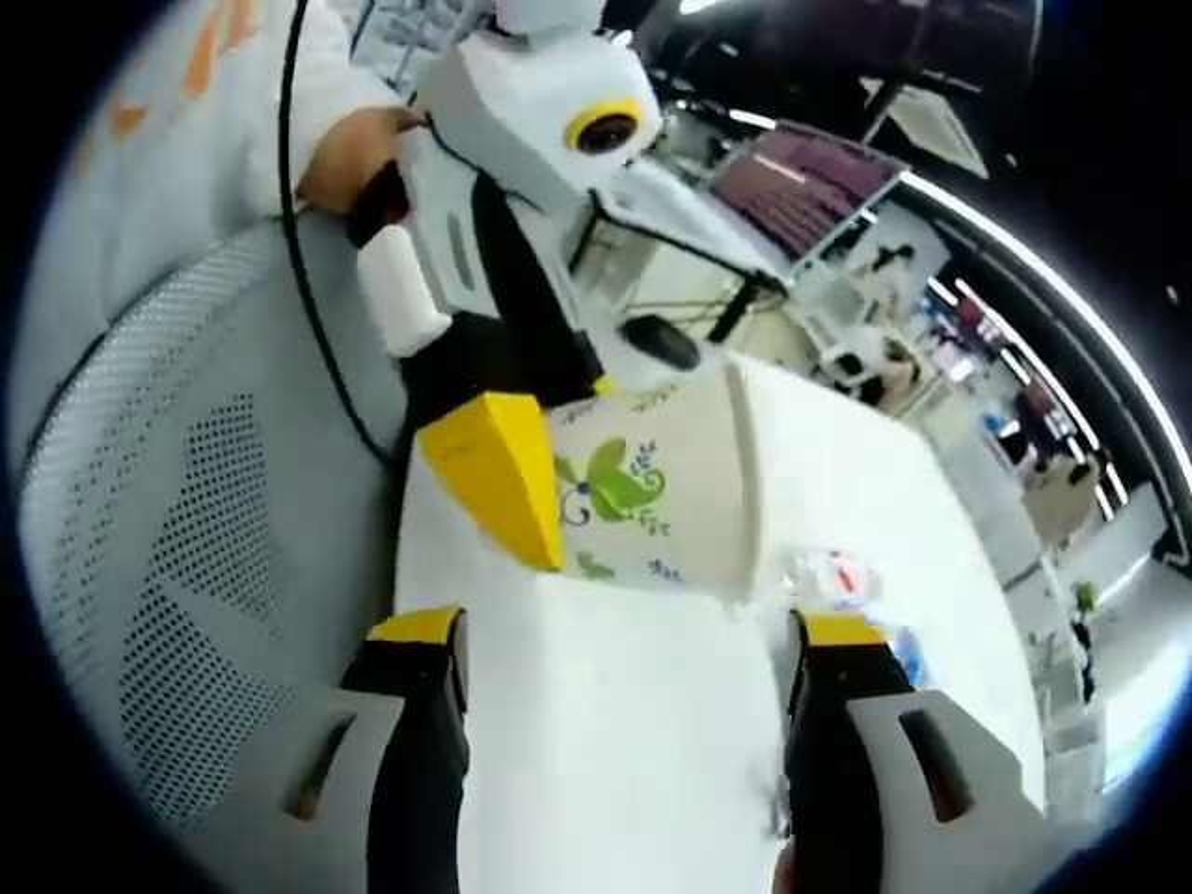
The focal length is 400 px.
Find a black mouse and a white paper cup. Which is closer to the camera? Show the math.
Black mouse: at (656, 336), depth ≈ 44.7 cm
White paper cup: at (656, 466), depth ≈ 9.9 cm
Compare the depths: 9.9 < 44.7
Answer: white paper cup
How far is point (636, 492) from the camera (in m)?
0.10
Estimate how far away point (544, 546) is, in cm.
9.4
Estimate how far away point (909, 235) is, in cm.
331.0
